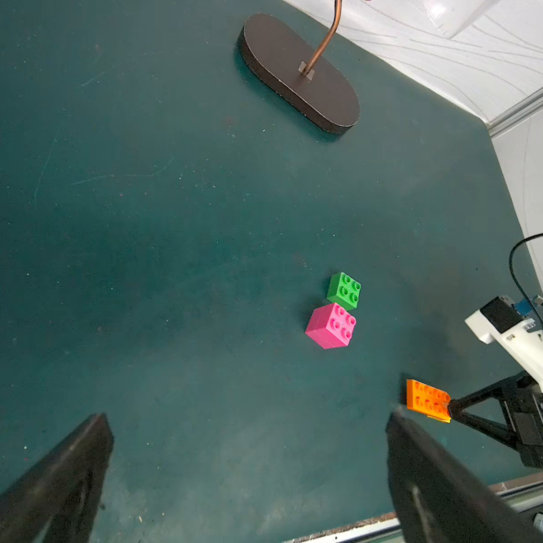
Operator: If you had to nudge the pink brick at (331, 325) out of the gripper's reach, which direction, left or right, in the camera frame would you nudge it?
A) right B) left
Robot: A
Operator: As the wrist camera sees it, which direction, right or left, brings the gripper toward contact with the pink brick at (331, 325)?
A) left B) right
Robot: B
